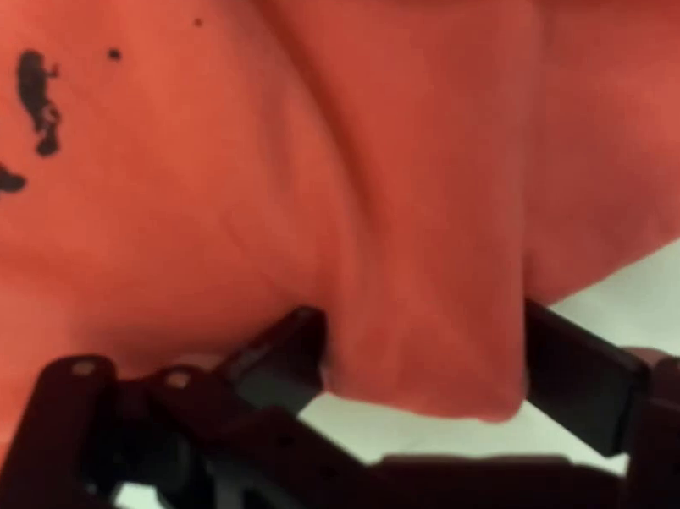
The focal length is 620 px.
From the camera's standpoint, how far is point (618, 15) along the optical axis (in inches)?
5.94

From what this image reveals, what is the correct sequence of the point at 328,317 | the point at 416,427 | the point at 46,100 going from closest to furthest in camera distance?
the point at 46,100 < the point at 328,317 < the point at 416,427

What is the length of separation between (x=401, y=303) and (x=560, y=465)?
5.6cm

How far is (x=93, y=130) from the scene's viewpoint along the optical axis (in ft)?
0.432

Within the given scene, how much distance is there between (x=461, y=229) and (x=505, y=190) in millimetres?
14

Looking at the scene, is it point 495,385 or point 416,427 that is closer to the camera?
point 495,385

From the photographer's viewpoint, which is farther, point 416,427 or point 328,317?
point 416,427

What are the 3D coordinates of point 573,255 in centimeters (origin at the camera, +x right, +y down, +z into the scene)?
(5.8, 0.0, 16.1)

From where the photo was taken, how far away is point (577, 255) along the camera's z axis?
0.162 metres

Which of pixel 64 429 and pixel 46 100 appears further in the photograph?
pixel 46 100

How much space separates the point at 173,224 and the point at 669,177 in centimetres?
12.2

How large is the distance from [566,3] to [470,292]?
0.070 m

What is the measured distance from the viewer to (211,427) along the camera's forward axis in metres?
0.104

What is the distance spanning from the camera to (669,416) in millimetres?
103

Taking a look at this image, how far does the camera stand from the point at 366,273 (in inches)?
5.80

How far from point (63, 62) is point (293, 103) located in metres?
0.051

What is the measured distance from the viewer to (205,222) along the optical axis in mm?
140

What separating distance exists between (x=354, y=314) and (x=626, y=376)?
0.187 feet

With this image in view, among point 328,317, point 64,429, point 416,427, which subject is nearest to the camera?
point 64,429

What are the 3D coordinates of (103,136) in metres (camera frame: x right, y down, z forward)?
(-0.052, -0.026, 0.132)

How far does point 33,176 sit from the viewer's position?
0.130 meters

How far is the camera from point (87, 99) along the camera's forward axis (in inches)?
5.13

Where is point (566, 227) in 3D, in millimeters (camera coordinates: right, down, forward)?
(56, -7, 160)
